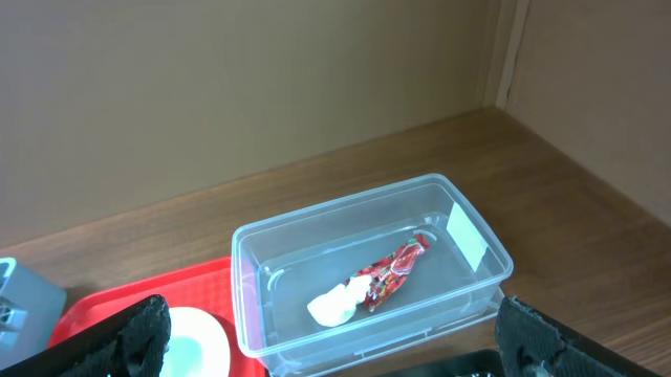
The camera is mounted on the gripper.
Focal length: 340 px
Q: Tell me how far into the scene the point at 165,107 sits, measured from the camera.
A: 581mm
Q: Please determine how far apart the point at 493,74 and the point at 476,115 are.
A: 92mm
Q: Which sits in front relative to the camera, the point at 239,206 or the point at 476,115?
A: the point at 239,206
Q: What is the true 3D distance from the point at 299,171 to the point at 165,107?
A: 274mm
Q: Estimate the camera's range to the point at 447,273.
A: 485mm
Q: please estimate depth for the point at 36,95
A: 516mm
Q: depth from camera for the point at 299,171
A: 709mm
